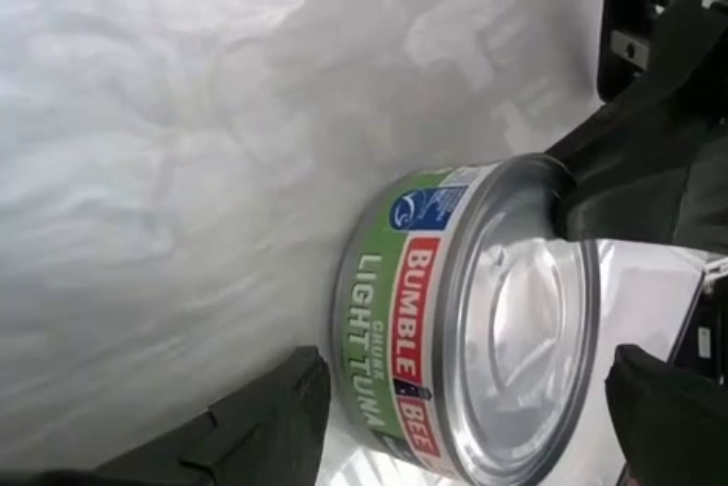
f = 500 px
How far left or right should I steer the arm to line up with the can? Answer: It's 0.1cm left.
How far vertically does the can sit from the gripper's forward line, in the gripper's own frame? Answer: You need 1.4cm up.
